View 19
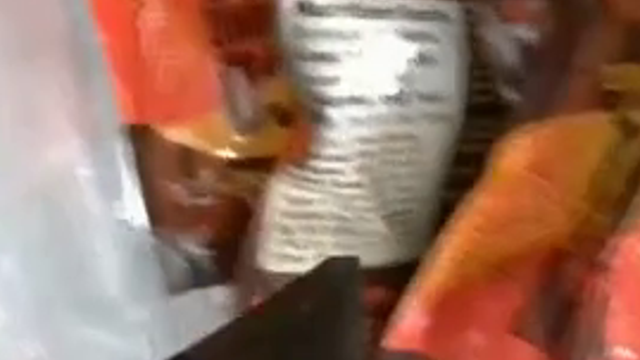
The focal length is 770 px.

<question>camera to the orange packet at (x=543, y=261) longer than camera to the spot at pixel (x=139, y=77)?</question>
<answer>No.</answer>
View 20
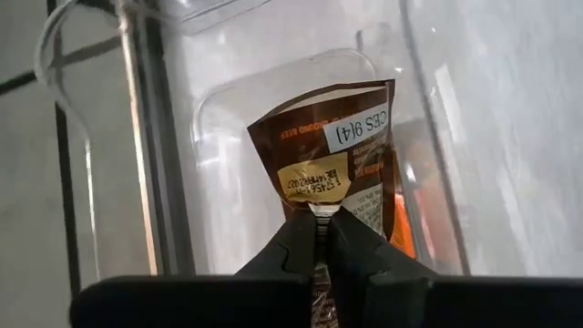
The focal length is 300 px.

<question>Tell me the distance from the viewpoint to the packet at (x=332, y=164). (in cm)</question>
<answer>Approx. 9.7 centimetres.</answer>
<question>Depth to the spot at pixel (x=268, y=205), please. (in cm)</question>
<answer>Approx. 21.4 centimetres.</answer>
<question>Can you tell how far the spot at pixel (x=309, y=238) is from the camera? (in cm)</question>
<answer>Approx. 7.6 centimetres.</answer>
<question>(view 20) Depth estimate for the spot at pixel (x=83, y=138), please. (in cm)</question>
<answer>Approx. 27.8 centimetres.</answer>
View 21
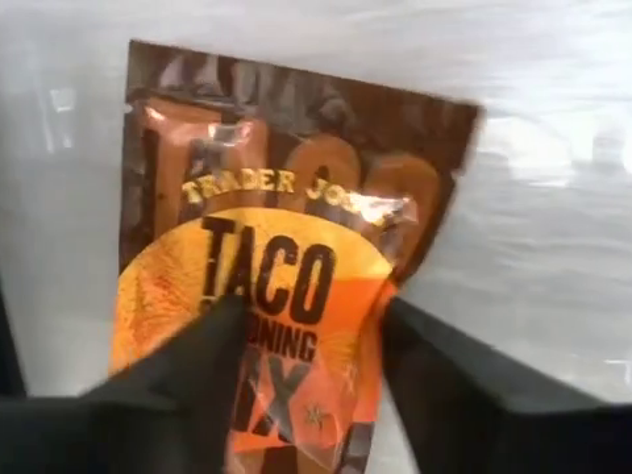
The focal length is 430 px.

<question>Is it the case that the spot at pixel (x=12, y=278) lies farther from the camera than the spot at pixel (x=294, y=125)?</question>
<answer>Yes.</answer>
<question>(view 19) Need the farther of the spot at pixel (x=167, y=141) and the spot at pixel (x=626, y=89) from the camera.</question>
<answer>The spot at pixel (x=167, y=141).</answer>
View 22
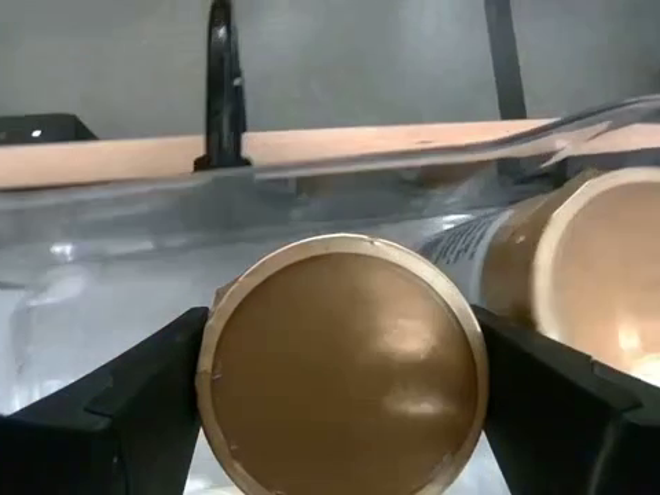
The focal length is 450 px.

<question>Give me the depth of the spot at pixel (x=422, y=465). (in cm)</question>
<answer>Approx. 9.1 centimetres.</answer>
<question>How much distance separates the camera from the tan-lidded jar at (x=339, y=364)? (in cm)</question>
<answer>Approx. 9.1 centimetres.</answer>
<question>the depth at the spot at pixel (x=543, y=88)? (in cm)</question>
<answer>Approx. 125.8 centimetres.</answer>
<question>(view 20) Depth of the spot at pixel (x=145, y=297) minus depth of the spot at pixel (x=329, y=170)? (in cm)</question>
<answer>Approx. -6.3 centimetres.</answer>
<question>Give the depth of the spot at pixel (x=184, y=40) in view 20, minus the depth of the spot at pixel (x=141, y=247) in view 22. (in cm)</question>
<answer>4.7 centimetres.</answer>
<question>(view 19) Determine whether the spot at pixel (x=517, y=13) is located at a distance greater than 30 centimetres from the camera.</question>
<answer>No.</answer>
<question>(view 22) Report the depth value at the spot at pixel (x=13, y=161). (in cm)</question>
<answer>Approx. 19.2 centimetres.</answer>
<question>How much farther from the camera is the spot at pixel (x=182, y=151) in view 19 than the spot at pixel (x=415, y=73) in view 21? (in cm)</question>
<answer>8.9 centimetres.</answer>
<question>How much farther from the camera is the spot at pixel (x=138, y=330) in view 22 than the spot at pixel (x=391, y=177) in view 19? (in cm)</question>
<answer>3.8 centimetres.</answer>
